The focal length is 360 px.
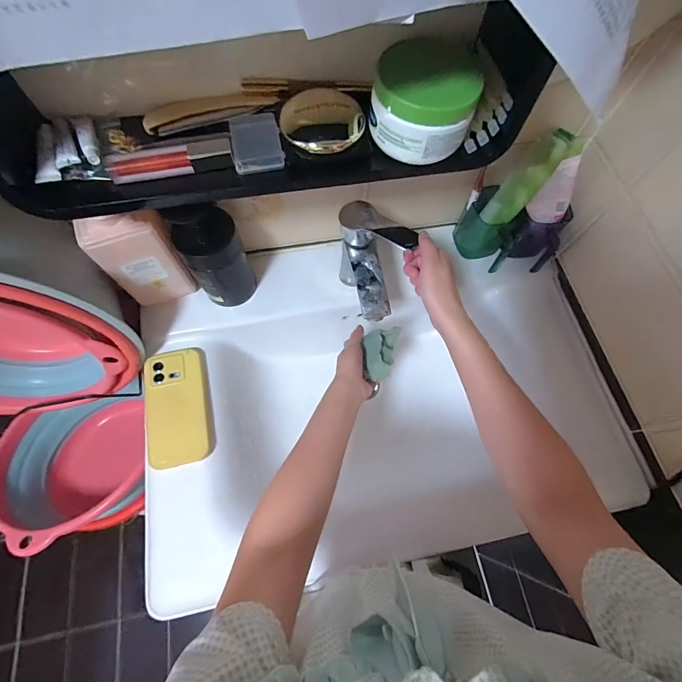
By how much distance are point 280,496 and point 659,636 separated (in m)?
0.284

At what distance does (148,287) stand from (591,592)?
595 millimetres

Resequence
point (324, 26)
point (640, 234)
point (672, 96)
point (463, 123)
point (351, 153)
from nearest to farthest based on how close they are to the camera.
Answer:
1. point (324, 26)
2. point (463, 123)
3. point (351, 153)
4. point (672, 96)
5. point (640, 234)

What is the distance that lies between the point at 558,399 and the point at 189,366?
1.963 feet

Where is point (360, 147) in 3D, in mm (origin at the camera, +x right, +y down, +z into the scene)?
(18, -186, 343)

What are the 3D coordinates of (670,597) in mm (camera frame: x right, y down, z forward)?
(212, 164, 229)

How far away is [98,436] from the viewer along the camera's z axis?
87.3 centimetres

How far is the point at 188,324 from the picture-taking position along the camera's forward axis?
0.590m

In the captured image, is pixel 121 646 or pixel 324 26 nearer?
pixel 324 26

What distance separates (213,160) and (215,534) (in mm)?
477

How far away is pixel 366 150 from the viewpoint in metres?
0.344

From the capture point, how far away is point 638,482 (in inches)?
20.34

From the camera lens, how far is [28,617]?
47.76 inches

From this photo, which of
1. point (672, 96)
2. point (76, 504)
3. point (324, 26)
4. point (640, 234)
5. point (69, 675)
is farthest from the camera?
point (69, 675)

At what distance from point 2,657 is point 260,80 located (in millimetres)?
1810

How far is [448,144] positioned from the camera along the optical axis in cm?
32.0

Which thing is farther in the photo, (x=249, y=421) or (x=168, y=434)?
(x=249, y=421)

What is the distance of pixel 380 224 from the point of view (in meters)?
0.469

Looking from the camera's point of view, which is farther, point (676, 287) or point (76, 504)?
point (76, 504)

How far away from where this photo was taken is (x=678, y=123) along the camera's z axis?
407 mm

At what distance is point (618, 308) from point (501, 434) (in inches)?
12.75

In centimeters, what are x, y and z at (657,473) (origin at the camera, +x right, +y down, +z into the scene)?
(45.2, 18.8, 50.9)

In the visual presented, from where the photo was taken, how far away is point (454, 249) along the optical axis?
2.069ft
